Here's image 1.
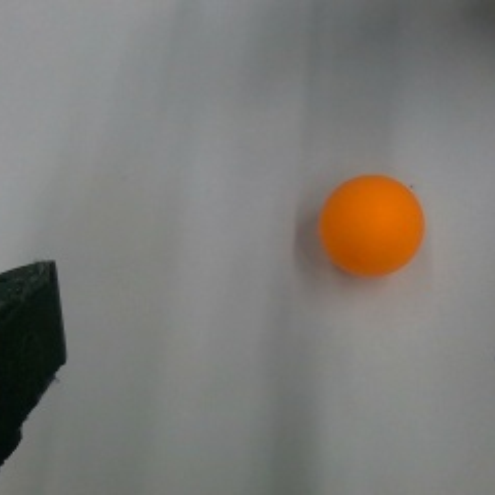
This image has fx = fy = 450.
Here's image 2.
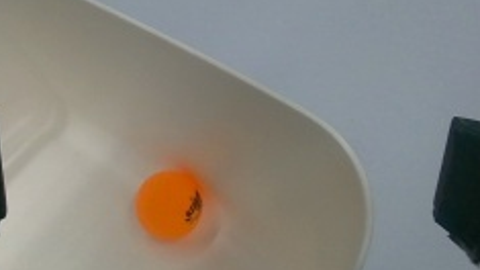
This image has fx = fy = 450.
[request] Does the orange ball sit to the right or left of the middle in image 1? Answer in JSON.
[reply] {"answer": "right"}
